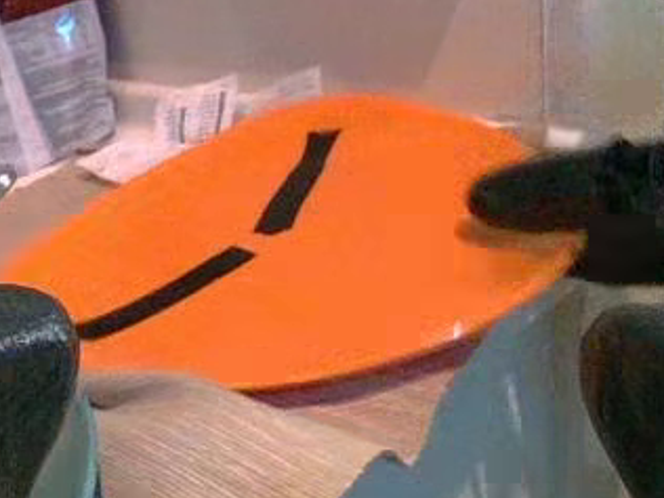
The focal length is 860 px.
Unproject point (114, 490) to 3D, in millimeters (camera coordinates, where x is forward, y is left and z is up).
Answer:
(230, 59, -66)

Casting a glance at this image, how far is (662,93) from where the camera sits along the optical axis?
16.91 inches

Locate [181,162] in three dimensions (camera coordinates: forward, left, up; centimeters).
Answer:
(45.0, 7.9, 4.6)

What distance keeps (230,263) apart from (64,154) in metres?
0.282

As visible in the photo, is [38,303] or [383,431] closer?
[38,303]

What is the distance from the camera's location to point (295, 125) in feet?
1.497

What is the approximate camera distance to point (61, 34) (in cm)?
57.1

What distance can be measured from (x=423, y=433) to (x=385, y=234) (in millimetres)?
118

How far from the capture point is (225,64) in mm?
536

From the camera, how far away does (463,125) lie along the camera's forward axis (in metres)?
0.401

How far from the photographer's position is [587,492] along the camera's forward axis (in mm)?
498

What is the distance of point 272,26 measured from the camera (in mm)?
493

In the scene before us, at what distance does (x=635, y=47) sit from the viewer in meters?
0.400

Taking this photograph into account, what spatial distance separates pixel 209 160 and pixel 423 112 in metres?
0.114

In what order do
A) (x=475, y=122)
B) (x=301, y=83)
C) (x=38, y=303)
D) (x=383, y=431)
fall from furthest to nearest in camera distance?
(x=301, y=83), (x=475, y=122), (x=383, y=431), (x=38, y=303)

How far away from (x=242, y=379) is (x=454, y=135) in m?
0.175

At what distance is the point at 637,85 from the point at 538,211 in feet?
0.444

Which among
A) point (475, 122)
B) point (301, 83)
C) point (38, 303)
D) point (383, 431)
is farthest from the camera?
point (301, 83)

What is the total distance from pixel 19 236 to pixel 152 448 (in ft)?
0.837

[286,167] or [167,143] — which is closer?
[286,167]

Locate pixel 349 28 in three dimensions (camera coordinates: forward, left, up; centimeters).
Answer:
(45.1, -0.9, 11.5)

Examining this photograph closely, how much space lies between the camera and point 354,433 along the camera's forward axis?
9.84 inches

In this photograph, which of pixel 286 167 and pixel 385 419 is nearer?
pixel 385 419
